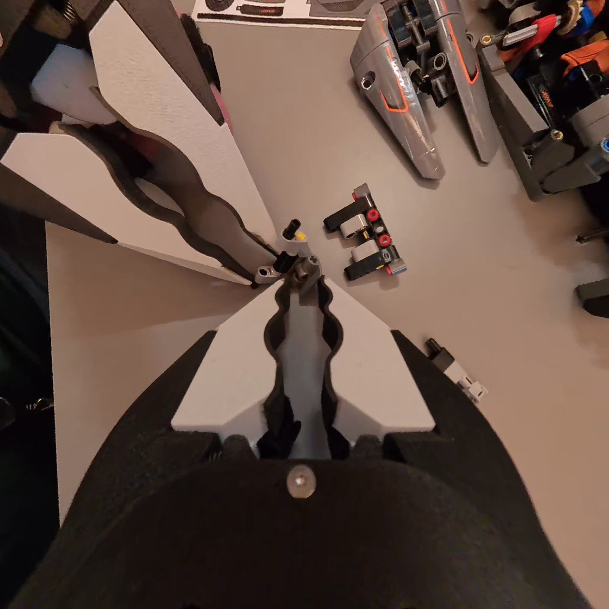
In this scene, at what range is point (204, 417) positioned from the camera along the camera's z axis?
0.065m

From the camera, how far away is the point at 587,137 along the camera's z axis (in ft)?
0.371

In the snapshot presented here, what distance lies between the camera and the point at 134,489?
5.1 centimetres

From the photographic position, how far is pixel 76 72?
93 mm

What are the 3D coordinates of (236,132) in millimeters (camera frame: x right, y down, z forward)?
(-47, -120, 178)

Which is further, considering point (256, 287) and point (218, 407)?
point (256, 287)

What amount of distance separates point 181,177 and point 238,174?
0.094 metres

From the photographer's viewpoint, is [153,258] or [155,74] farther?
[153,258]

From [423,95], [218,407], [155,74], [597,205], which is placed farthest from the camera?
[423,95]

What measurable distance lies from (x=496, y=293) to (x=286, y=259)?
0.120 m

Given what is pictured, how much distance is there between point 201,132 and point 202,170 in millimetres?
13

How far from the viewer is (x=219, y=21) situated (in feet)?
0.623

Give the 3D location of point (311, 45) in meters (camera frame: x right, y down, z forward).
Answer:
(0.005, -0.181, 0.178)

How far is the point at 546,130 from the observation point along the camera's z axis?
13.7 cm

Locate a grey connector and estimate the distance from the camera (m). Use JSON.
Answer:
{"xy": [308, 275], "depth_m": 0.143}

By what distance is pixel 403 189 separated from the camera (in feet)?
0.521

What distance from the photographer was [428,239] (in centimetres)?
15.3
